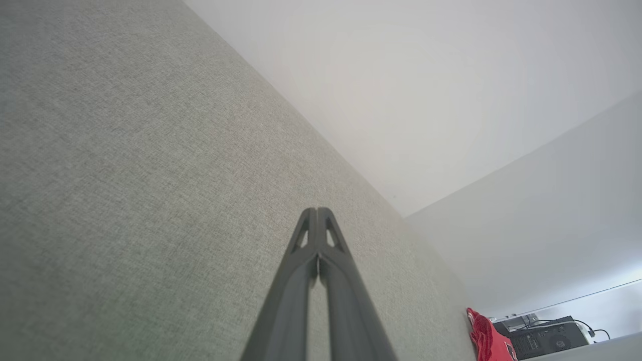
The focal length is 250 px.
I'm trying to figure out how much farther back the black box at [543, 341] is than the shirt at [483, 335]. Any idea?
Options: 152.0 centimeters | 283.9 centimeters | 81.4 centimeters
-> 81.4 centimeters
I'm trying to figure out how much farther back the point at [582, 212] is than the point at [524, 120]. Any idea?
Options: 161.6 centimeters | 75.5 centimeters | 35.3 centimeters | 16.5 centimeters
-> 16.5 centimeters
I'm trying to figure out how much farther back the point at [257, 125] is than the point at [132, 336]. Any idea?
Options: 32.0 centimeters | 17.2 centimeters
-> 17.2 centimeters
